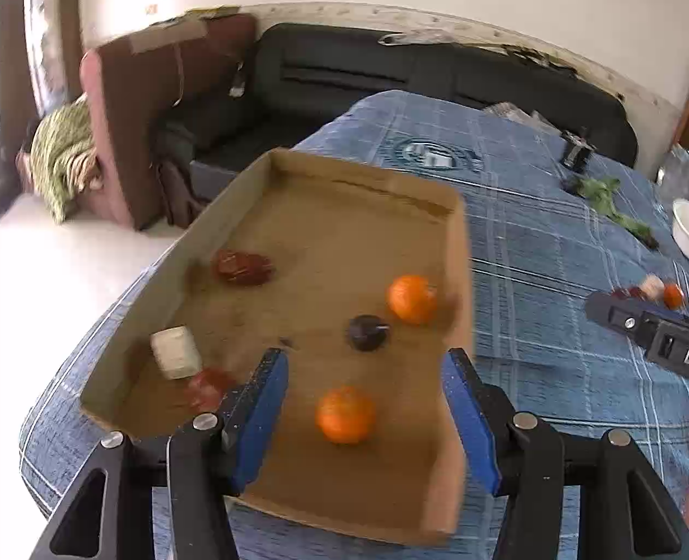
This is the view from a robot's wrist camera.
Check the photo: how much farther is the spot at 629,341 than the white block @ 177,353? (Unit: inches) Answer: 2.4in.
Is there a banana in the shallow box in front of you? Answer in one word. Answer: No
Could you estimate how far the spot at 310,322 is from the camera? (Unit: inches) Answer: That's 9.0in.
Is distance camera to the dark red fruit @ 243,267 smaller than 20in? Answer: yes
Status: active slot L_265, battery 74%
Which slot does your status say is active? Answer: Slot L_265
Guess how far the spot at 444,70 is from the lens. (Unit: inches) Answer: Around 44.5in.
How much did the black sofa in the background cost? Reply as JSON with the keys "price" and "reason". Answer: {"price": null, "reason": "I can't tell the price of the sofa from a photo."}
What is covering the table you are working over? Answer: A blue patterned cloth
